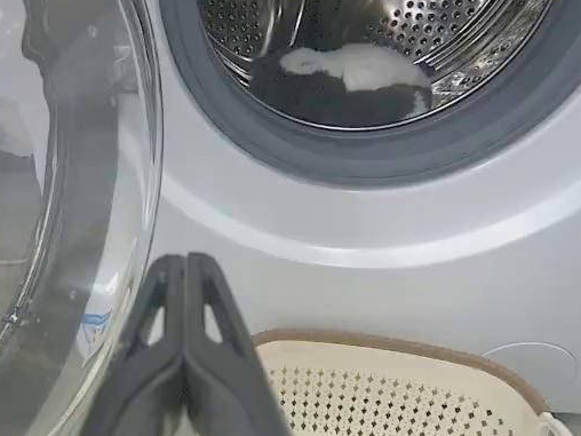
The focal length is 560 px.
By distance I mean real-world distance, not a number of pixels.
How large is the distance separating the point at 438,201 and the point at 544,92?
120mm

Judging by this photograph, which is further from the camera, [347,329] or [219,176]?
[347,329]

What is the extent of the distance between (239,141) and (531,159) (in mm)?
244

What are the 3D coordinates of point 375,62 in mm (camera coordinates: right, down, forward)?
(90, -171, 646)

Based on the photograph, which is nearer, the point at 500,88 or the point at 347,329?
the point at 500,88

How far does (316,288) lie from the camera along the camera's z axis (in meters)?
0.57

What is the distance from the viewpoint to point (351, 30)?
775mm

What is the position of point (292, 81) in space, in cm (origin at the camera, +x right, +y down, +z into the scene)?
(-0.1, -14.4, 61.0)

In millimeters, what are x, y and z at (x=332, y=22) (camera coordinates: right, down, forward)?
(53, -266, 792)

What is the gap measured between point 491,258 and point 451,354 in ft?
0.34

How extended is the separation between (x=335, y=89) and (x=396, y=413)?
354mm

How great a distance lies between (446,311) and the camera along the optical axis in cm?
58.3

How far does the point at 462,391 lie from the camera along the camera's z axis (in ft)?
1.93

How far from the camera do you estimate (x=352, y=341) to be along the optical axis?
1.927 feet

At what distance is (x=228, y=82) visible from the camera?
18.58 inches

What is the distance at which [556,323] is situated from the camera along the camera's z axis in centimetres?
59.0

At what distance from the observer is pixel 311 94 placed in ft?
1.99

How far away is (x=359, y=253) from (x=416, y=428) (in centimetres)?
21.8

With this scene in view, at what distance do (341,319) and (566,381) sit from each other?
255mm

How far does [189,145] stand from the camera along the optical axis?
0.50 meters
